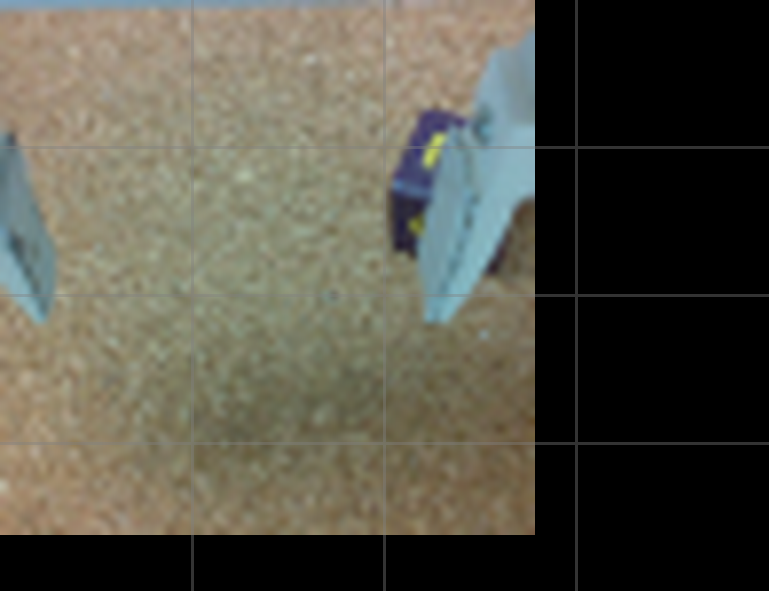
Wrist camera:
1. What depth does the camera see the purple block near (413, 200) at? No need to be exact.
around 0.25 meters
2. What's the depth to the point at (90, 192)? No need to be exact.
around 0.31 meters
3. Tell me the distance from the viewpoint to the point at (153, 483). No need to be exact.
around 0.25 meters
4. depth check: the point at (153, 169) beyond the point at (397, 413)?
yes
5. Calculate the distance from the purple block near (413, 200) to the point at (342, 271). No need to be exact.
around 0.04 meters
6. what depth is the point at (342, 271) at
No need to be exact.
around 0.28 meters
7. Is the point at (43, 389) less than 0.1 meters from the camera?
no
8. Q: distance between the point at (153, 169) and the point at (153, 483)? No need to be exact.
around 0.12 meters
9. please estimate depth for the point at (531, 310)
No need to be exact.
around 0.26 meters
